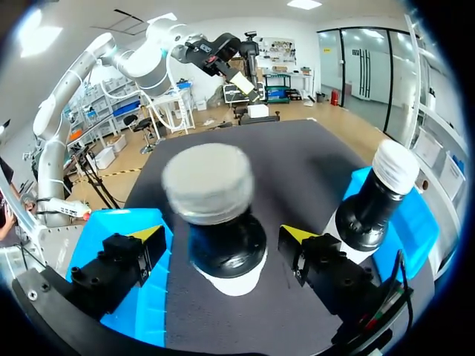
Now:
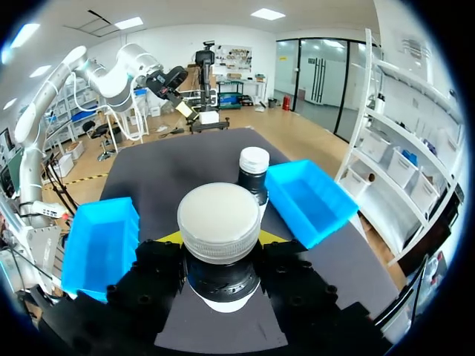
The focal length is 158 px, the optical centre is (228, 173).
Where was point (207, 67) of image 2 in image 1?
[252, 58]
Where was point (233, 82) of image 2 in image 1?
[279, 75]
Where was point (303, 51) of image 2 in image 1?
[345, 42]
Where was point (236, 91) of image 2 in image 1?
[283, 85]
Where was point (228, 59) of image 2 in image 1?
[271, 52]
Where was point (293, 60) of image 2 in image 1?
[337, 52]
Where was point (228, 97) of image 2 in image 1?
[276, 91]
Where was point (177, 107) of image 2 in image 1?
[230, 80]
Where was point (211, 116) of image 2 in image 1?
[260, 110]
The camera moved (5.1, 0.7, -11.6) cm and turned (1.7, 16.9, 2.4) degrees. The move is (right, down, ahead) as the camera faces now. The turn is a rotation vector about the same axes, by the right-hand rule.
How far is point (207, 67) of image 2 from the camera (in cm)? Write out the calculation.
In image 1: (252, 58)
Lens distortion: too large to triangulate
Depth by eye ≈ 201.9 cm
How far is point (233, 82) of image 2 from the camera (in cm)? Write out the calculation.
In image 1: (279, 75)
Lens distortion: too large to triangulate
Depth by eye ≈ 377.4 cm
